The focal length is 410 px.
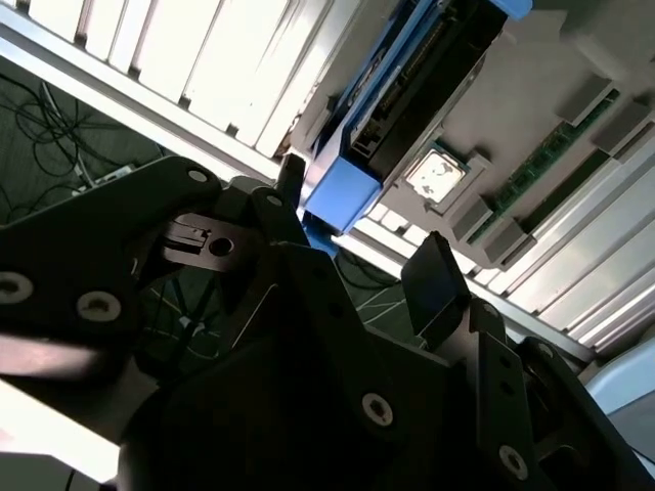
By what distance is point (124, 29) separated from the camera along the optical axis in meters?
0.28

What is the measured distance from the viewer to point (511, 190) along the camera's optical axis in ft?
0.97

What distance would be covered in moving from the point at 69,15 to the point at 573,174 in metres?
0.38

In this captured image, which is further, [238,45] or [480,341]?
[238,45]

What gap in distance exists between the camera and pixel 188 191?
0.316ft

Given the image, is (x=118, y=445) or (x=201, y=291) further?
(x=201, y=291)

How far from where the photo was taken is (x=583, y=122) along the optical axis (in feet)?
0.87

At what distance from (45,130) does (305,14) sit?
1.24m

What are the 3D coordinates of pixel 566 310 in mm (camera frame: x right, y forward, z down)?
(227, 379, 63)

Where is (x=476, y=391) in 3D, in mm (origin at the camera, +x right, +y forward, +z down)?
(31, 82, 30)

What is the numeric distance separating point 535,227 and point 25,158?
1.45 meters

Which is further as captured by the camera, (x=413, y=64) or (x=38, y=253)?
(x=413, y=64)

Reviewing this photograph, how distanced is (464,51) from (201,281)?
139.1cm

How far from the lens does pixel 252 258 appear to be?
0.11 metres

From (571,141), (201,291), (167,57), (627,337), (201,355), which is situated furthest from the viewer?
(201,355)

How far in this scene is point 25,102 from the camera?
3.763 feet

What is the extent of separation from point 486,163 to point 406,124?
170 mm

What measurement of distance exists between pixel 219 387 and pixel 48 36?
0.33 m

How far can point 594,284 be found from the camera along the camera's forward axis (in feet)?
1.19

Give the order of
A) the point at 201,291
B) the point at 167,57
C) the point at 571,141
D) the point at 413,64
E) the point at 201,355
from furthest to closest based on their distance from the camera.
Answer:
the point at 201,355, the point at 201,291, the point at 167,57, the point at 571,141, the point at 413,64

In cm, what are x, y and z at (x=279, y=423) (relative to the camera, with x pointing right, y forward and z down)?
(-0.8, 6.5, 2.9)

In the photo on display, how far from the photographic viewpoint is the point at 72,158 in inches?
48.28

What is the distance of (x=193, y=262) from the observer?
3.98 inches
